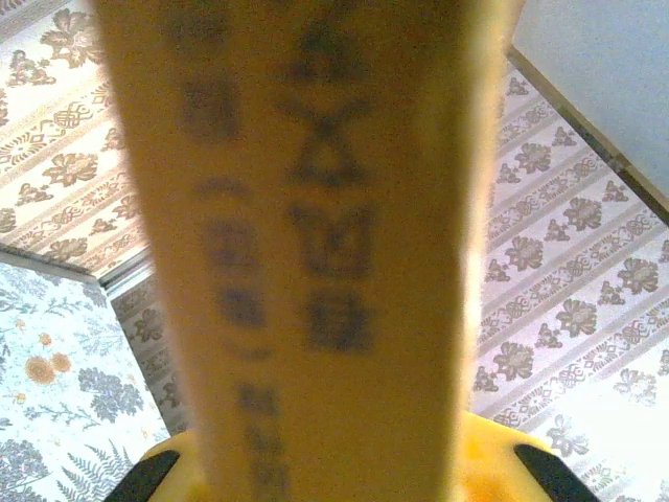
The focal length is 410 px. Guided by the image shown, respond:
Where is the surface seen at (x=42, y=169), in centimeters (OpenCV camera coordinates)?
(-38.8, -10.7, 52.8)

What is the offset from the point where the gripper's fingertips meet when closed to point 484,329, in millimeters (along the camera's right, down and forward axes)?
(261, 106, 634)

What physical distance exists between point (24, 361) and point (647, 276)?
97.1cm

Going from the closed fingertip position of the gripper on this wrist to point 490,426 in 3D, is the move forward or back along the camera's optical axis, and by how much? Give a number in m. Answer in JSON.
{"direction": "back", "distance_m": 0.025}

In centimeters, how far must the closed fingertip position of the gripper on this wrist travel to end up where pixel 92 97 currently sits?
53.7

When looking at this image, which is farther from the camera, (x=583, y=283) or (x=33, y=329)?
(x=583, y=283)

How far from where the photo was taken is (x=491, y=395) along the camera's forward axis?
2.296 feet

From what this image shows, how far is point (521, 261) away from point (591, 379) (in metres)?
0.228

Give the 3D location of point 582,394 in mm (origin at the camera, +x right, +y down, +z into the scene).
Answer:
(416, 243, 685)

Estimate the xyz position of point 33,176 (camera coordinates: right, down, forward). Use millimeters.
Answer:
(-399, -99, 528)

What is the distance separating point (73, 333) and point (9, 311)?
10.2 cm

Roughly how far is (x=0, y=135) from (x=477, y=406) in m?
0.778

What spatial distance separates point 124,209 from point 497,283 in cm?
66.8

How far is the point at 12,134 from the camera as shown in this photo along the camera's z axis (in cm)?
46.5

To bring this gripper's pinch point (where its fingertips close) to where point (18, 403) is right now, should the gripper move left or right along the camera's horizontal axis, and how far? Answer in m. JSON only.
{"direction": "left", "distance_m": 0.364}

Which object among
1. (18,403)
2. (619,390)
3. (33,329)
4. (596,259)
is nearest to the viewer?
(18,403)

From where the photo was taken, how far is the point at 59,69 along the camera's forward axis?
0.436 meters

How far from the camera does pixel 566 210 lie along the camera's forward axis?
0.764m

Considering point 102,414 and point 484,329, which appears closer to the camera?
point 102,414

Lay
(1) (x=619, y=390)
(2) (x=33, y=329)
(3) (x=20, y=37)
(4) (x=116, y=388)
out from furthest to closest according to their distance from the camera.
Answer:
(1) (x=619, y=390)
(4) (x=116, y=388)
(2) (x=33, y=329)
(3) (x=20, y=37)

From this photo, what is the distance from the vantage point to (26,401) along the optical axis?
1.538 feet

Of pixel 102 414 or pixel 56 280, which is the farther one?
pixel 56 280

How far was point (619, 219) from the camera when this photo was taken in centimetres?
74.9

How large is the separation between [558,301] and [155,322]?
0.764 metres

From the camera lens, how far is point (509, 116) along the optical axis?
82.3 cm

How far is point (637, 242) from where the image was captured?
28.97 inches

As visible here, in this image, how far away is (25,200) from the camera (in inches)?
21.74
